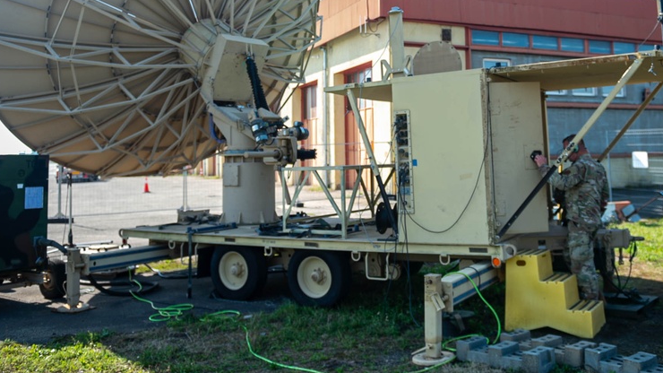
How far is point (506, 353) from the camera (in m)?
5.488
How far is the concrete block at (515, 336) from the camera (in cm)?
594.1
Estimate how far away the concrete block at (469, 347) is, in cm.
570.3
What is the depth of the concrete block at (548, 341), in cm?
575.0
